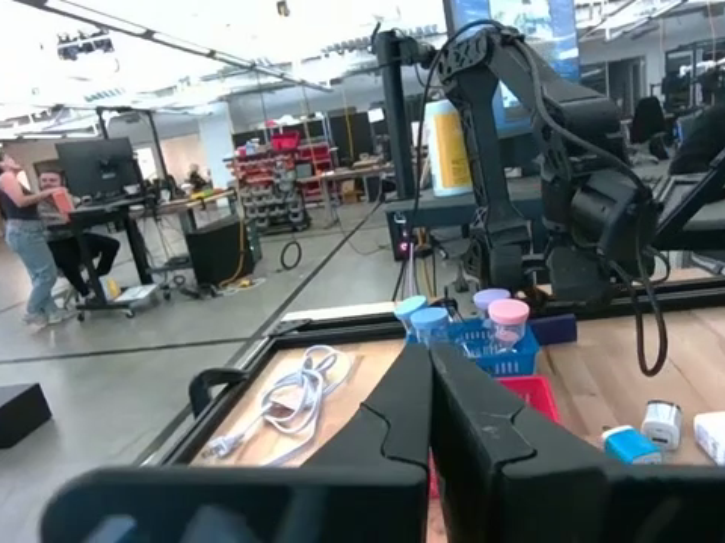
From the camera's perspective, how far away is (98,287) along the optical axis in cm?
408.2

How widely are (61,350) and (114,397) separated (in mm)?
1216

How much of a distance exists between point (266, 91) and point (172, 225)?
1654 mm

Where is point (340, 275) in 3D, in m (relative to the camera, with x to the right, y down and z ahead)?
(-0.175, 0.032, 4.064)

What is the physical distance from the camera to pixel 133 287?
4396 mm

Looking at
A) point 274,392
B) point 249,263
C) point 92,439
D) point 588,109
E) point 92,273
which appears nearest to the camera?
point 588,109

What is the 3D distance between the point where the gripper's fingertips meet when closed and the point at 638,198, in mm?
425

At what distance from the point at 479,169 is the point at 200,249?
152.70 inches

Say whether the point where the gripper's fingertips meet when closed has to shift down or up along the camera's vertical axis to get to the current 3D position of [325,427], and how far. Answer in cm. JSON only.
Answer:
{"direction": "down", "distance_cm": 15.5}

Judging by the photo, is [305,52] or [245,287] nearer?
[245,287]

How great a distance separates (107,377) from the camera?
295.0cm

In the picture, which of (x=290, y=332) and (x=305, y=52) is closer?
(x=290, y=332)

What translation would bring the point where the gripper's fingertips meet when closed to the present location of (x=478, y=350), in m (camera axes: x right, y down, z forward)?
(0.118, 0.071, 0.446)

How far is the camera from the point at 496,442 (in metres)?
0.062

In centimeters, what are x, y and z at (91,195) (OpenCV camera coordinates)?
(-204.0, -57.5, 376.3)

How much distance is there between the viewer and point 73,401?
2713 mm

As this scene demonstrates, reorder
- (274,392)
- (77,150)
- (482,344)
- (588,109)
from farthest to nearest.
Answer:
(77,150) → (274,392) → (482,344) → (588,109)

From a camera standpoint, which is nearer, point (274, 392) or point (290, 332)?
point (274, 392)

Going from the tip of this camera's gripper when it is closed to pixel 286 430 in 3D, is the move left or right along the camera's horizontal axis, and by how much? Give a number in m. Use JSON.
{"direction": "left", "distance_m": 0.099}

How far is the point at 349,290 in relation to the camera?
361.9 centimetres

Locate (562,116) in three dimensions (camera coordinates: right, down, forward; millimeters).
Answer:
(198, -153, 475)

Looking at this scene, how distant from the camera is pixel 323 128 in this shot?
5079mm

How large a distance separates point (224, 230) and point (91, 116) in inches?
80.51

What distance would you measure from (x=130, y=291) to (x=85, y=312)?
503 mm

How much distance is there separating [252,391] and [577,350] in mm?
428

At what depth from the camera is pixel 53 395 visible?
2.823 meters

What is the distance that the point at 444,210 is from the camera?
1063mm
